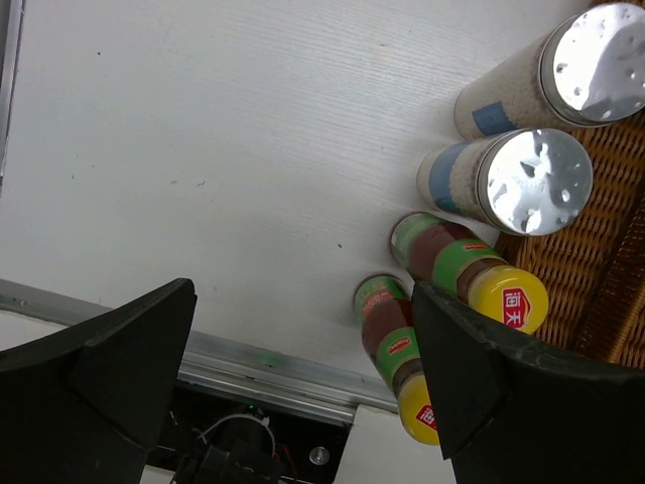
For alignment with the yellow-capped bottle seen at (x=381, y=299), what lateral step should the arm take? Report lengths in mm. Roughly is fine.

Right by 54 mm.

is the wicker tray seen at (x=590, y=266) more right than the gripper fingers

Yes.

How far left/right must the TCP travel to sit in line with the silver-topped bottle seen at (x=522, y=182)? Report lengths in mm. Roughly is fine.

Right by 114 mm.

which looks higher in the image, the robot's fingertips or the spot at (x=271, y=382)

The robot's fingertips.

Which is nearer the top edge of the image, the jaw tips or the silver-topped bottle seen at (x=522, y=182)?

The silver-topped bottle seen at (x=522, y=182).

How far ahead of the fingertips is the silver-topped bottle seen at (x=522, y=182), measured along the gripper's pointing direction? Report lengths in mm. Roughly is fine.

Approx. 76 mm.

